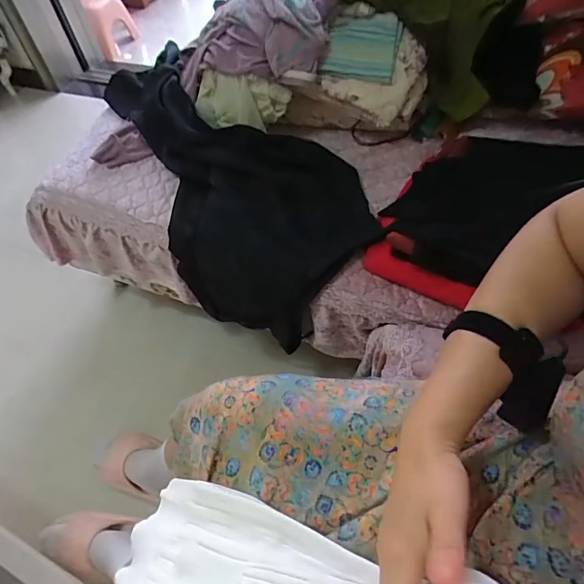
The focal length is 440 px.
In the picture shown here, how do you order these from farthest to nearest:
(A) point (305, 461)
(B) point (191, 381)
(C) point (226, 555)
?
(B) point (191, 381), (A) point (305, 461), (C) point (226, 555)

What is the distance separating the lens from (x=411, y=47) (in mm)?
808

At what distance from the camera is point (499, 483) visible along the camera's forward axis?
0.414 m

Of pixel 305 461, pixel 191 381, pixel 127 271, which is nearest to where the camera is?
pixel 305 461

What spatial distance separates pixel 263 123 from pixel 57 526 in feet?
2.809

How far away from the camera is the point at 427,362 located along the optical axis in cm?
59.0

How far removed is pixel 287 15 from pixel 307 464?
790 mm

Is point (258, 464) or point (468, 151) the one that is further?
point (468, 151)

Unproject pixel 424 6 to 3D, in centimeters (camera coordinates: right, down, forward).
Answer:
(23.1, -49.9, 78.6)

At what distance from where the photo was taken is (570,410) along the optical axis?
0.317m

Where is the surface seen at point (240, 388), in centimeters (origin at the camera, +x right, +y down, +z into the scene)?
(-5.6, 10.4, 47.6)

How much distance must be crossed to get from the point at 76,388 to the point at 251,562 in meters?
0.880

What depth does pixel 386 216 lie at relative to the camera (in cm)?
72.5

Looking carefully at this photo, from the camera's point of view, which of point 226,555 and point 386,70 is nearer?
point 226,555

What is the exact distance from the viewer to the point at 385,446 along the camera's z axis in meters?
0.436

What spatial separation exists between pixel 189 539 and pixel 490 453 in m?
0.289

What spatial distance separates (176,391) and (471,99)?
0.908m

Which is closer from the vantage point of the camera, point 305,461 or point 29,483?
point 305,461

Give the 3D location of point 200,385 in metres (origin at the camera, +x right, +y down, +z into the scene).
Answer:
(-0.229, 0.235, 1.105)

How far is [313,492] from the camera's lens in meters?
0.441

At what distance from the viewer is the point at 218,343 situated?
1103 millimetres

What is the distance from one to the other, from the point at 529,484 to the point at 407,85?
678 millimetres

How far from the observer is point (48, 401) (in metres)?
1.073
